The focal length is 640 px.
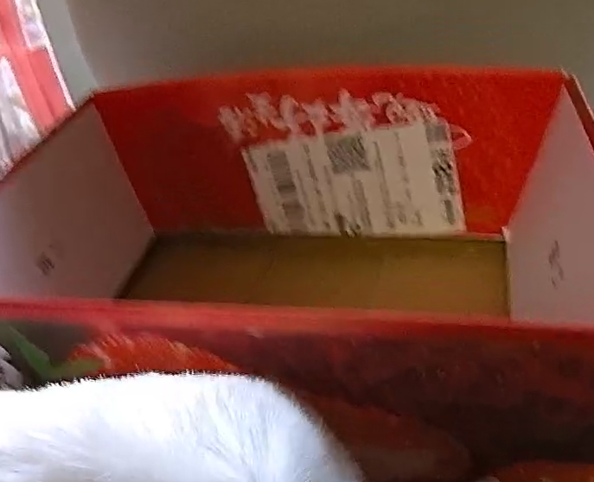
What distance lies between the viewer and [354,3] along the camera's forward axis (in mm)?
398

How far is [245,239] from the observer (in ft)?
1.479

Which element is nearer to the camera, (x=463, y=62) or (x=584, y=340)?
(x=584, y=340)

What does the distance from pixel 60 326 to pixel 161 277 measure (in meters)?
0.218

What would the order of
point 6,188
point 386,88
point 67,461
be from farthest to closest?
point 386,88, point 6,188, point 67,461

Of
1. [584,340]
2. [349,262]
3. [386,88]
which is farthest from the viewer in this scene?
[349,262]

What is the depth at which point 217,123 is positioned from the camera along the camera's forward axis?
413 millimetres

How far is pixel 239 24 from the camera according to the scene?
1.385 ft

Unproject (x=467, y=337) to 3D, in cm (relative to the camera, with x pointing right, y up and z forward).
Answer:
(4.9, -2.6, 17.9)

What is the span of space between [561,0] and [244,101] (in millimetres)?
222

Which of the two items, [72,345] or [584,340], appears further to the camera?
[72,345]

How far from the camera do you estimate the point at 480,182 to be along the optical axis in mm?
391

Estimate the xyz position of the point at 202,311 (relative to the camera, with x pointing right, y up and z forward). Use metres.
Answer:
(-0.030, -0.022, 0.201)

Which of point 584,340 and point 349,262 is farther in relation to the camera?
point 349,262

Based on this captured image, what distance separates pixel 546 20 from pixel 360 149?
0.160 meters

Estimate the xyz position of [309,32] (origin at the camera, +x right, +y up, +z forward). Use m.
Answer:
(0.009, 0.141, 0.418)

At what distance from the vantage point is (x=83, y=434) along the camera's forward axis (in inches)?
4.50

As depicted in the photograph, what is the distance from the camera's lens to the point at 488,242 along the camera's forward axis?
408mm

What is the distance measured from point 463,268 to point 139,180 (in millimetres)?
229

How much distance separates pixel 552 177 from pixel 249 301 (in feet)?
0.641

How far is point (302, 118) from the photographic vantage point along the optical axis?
39.8 cm

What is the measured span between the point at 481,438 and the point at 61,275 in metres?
0.267

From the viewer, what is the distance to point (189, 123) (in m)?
0.418
